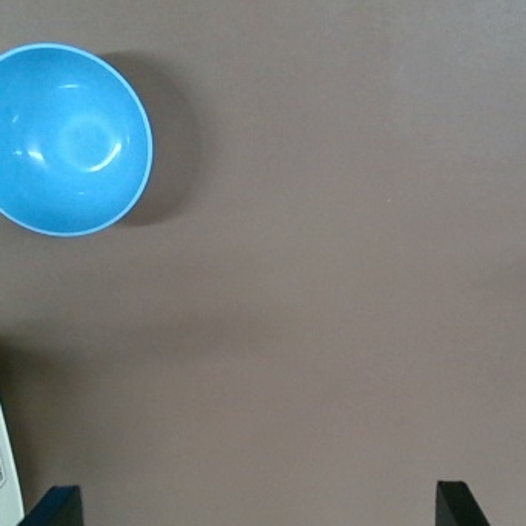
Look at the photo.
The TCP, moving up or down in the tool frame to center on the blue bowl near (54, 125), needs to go 15 cm up.
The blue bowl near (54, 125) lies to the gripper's left.
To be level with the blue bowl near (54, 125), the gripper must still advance 31 cm.
